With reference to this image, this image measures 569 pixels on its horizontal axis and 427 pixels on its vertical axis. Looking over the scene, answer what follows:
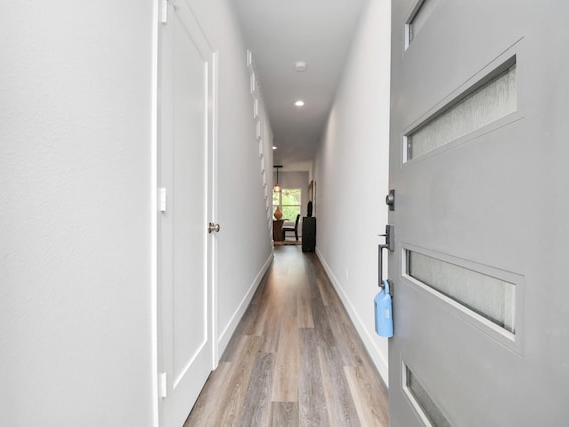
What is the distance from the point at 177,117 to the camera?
1353 millimetres

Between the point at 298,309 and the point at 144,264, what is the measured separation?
226cm

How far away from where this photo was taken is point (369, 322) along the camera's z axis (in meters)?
2.08

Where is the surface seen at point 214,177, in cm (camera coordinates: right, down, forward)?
(-46, -24, 189)

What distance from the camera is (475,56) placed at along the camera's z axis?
657mm

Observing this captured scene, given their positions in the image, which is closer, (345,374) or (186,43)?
(186,43)

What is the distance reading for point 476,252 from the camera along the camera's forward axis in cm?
66

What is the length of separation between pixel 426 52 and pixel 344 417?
1588mm

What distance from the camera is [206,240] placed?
175 centimetres

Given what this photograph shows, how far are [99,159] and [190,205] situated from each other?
2.45ft

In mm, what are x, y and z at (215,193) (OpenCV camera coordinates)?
(-460, -132, 1908)

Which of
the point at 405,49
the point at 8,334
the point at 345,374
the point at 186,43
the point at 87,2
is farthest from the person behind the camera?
the point at 345,374

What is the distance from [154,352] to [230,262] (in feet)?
4.03

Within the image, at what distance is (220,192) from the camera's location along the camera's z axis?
6.76 feet

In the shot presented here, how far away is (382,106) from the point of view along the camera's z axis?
186cm

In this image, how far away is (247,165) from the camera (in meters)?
3.25

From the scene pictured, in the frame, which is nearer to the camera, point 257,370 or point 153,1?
point 153,1

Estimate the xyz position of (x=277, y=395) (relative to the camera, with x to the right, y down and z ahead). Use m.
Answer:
(-0.04, 1.00, 1.58)

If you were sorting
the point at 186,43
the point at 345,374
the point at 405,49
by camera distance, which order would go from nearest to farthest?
1. the point at 405,49
2. the point at 186,43
3. the point at 345,374

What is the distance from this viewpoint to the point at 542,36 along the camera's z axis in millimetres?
499

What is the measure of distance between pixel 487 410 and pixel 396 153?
83 centimetres

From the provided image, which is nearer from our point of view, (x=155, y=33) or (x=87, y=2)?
(x=87, y=2)

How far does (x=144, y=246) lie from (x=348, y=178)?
2420 millimetres
